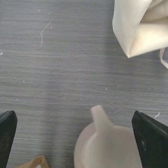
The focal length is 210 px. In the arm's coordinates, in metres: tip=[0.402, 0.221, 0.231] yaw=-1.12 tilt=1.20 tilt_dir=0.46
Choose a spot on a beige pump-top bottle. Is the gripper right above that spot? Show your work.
Beige pump-top bottle: pixel (110, 159)
Spot straight below the gripper: (78, 141)
Offset right in the image ≈ 0.026 m
Offset up in the image ≈ -0.031 m
Image right, in the arm's axes = (cos(yaw), sin(yaw)) = (cos(-1.12), sin(-1.12)) = (0.436, -0.900)
Image up, in the arm's axes = (-sin(yaw), cos(yaw)) = (0.900, 0.436)
Move = offset right * image right + offset up * image up = 0.026 * (0.436, -0.900) + (-0.031) * (0.900, 0.436) = (-0.017, -0.037) m
New position = tip + move = (0.402, 0.221) + (-0.017, -0.037) = (0.385, 0.184) m
Distance to move = sqrt((-0.017)^2 + (-0.037)^2) = 0.041 m
Lined up (within 0.02 m)? 0.041 >= 0.02, so no
